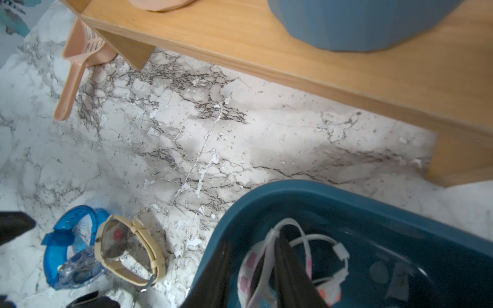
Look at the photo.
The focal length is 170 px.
Question: Of two statements, 'the beige watch at (115, 229) is left of the centre' and 'the beige watch at (115, 229) is right of the centre', which is false, the second or the first?
Answer: The second.

Question: If a tool sits on the left side of the beige watch at (115, 229) in the camera's view and pushes it sideways, will the beige watch at (115, 229) move away from the gripper?
Answer: No.

